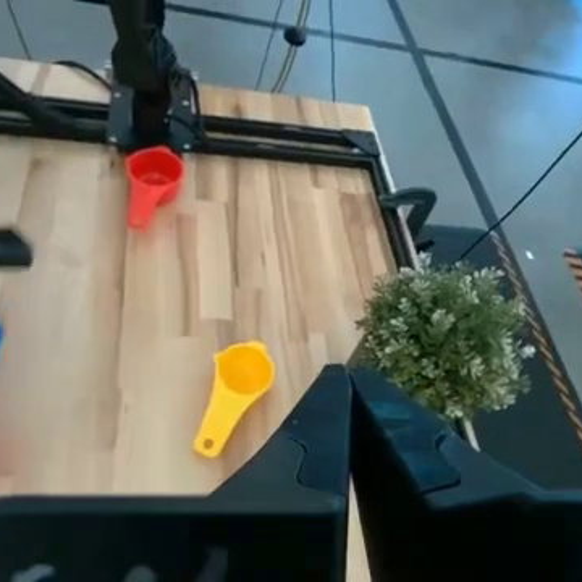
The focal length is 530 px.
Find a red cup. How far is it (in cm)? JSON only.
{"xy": [156, 175], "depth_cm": 75.7}
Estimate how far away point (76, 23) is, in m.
2.368
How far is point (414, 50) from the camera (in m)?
3.080
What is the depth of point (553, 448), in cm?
169.4
